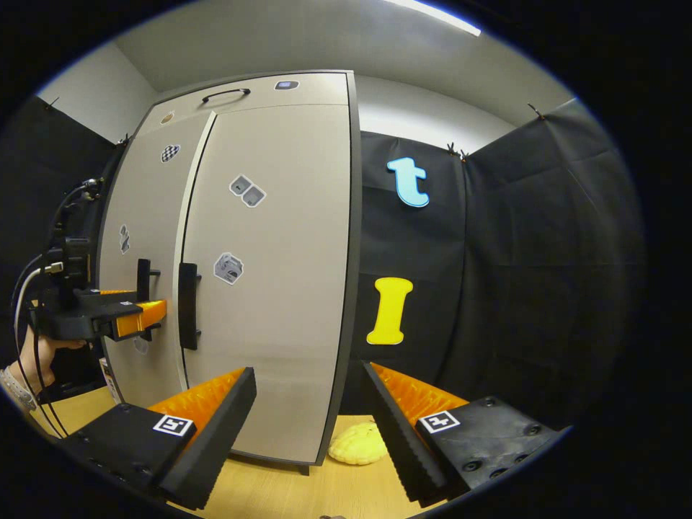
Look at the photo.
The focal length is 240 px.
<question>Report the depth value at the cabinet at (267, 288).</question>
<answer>29.7 centimeters or so.</answer>
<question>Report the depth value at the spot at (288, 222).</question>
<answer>30.5 centimeters or so.</answer>
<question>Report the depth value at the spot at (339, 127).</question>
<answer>32.0 centimeters or so.</answer>
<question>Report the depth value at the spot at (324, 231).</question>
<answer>30.8 centimeters or so.</answer>
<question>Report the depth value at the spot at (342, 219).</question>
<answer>31.1 centimeters or so.</answer>
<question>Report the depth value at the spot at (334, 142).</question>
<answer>31.7 centimeters or so.</answer>
